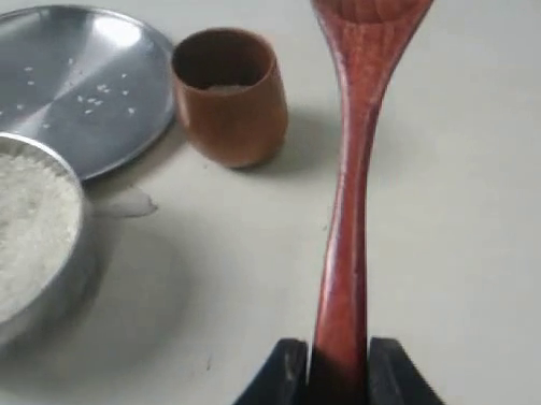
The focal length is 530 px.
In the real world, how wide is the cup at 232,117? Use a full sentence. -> The cup at 232,117 measures 6.8 centimetres across.
